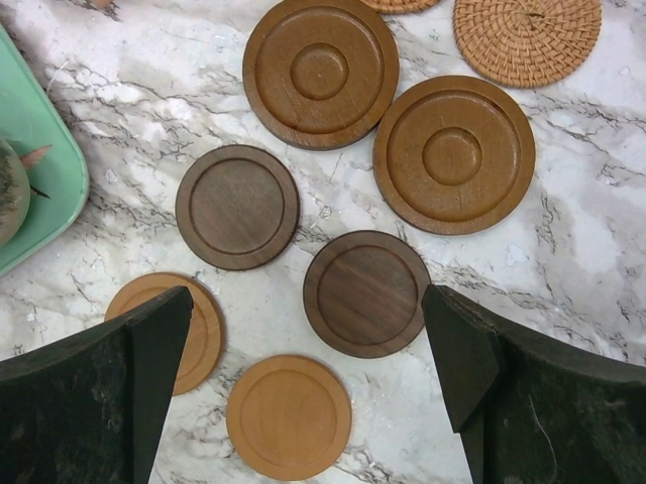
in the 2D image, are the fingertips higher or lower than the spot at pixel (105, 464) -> Higher
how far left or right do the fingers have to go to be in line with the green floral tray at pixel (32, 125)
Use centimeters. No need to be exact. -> Left: 21 centimeters
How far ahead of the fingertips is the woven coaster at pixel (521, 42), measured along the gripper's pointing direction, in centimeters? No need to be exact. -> 20 centimeters
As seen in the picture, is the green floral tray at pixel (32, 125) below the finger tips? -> No
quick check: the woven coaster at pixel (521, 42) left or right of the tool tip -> Right
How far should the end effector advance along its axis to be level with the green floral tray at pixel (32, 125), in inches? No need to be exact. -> 7 inches
